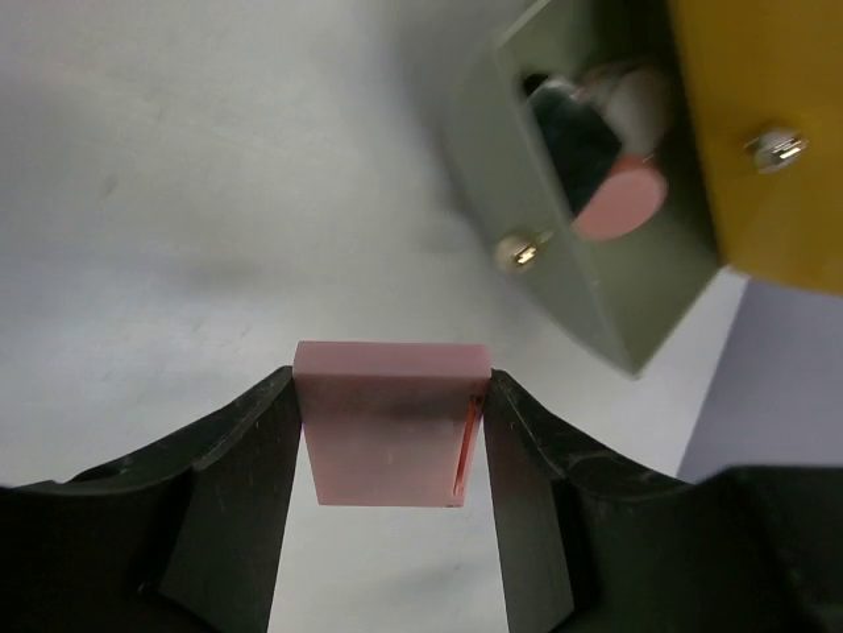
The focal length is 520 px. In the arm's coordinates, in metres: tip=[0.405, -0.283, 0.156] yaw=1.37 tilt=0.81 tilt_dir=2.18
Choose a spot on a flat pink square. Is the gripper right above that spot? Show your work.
Flat pink square: at (391, 422)
Spot straight below the gripper: (393, 379)
Error right in the image: about -0.002 m
Error up in the image: about -0.012 m
Image right, in the arm's axes = (cos(yaw), sin(yaw)) = (cos(1.37), sin(1.37)) = (0.199, 0.980)
Image up, in the arm's axes = (-sin(yaw), cos(yaw)) = (-0.980, 0.199)
Move = error right * image right + error up * image up = -0.002 * (0.199, 0.980) + (-0.012) * (-0.980, 0.199) = (0.011, -0.004) m
New position = tip + move = (0.405, -0.283) + (0.011, -0.004) = (0.416, -0.287) m
Distance to move = sqrt(0.011^2 + (-0.004)^2) = 0.012 m
Lined up (within 0.02 m)? 0.012 < 0.02, so yes
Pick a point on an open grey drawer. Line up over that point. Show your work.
Open grey drawer: at (567, 297)
Spot straight below the gripper: (393, 379)
Error right in the image: about 0.167 m
Error up in the image: about -0.020 m, after correcting for the viewing angle (in raw pixels, the point is above the landing spot)
Image right, in the arm's axes = (cos(yaw), sin(yaw)) = (cos(1.37), sin(1.37)) = (0.199, 0.980)
Image up, in the arm's axes = (-sin(yaw), cos(yaw)) = (-0.980, 0.199)
Move = error right * image right + error up * image up = 0.167 * (0.199, 0.980) + (-0.020) * (-0.980, 0.199) = (0.053, 0.160) m
New position = tip + move = (0.405, -0.283) + (0.053, 0.160) = (0.458, -0.123) m
Distance to move = sqrt(0.053^2 + 0.160^2) = 0.169 m
Lined up before the move (within 0.02 m)? 0.169 >= 0.02, so no
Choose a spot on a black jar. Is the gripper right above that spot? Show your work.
Black jar: at (573, 132)
Spot straight below the gripper: (393, 379)
Error right in the image: about 0.156 m
Error up in the image: about 0.071 m
Image right, in the arm's axes = (cos(yaw), sin(yaw)) = (cos(1.37), sin(1.37)) = (0.199, 0.980)
Image up, in the arm's axes = (-sin(yaw), cos(yaw)) = (-0.980, 0.199)
Move = error right * image right + error up * image up = 0.156 * (0.199, 0.980) + 0.071 * (-0.980, 0.199) = (-0.039, 0.167) m
New position = tip + move = (0.405, -0.283) + (-0.039, 0.167) = (0.366, -0.116) m
Distance to move = sqrt((-0.039)^2 + 0.167^2) = 0.171 m
Lined up (within 0.02 m)? 0.171 >= 0.02, so no
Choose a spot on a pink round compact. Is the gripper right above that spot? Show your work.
Pink round compact: at (619, 198)
Spot straight below the gripper: (393, 379)
Error right in the image: about 0.206 m
Error up in the image: about 0.034 m
Image right, in the arm's axes = (cos(yaw), sin(yaw)) = (cos(1.37), sin(1.37)) = (0.199, 0.980)
Image up, in the arm's axes = (-sin(yaw), cos(yaw)) = (-0.980, 0.199)
Move = error right * image right + error up * image up = 0.206 * (0.199, 0.980) + 0.034 * (-0.980, 0.199) = (0.008, 0.209) m
New position = tip + move = (0.405, -0.283) + (0.008, 0.209) = (0.413, -0.074) m
Distance to move = sqrt(0.008^2 + 0.209^2) = 0.209 m
Lined up (within 0.02 m)? 0.209 >= 0.02, so no
